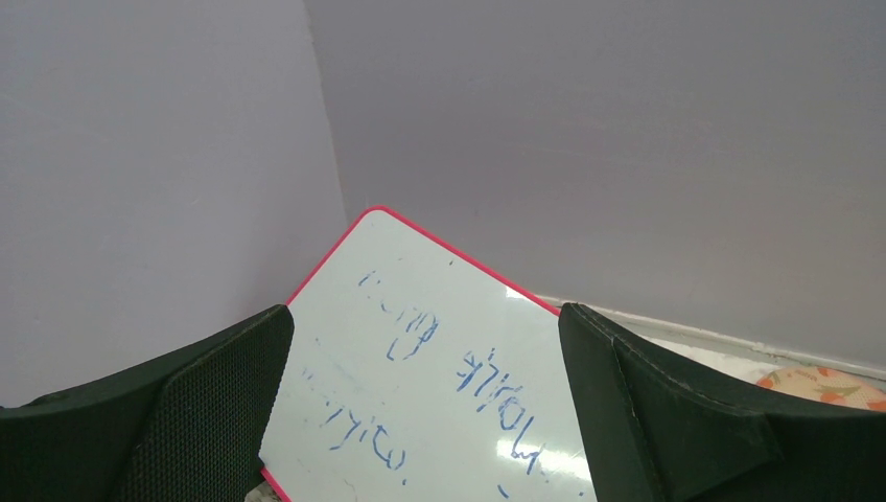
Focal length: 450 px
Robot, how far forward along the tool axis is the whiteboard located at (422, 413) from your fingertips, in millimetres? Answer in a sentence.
The approach-axis offset between the TCP and the whiteboard located at (422, 413) is 77 millimetres.
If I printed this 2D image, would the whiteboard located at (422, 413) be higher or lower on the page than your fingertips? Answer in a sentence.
The whiteboard located at (422, 413) is lower in the 2D image.
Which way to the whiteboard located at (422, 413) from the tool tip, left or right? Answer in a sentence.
To line up with the whiteboard located at (422, 413), the gripper must shift left.
